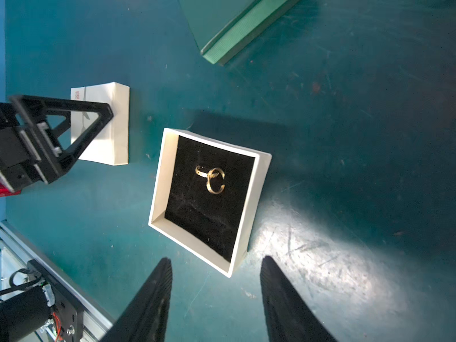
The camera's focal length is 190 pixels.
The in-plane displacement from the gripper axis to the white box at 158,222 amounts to 5.6 cm left and 3.9 cm down.
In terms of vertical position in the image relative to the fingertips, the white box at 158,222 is further up.
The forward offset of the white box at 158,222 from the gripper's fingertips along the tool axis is 7.7 cm.
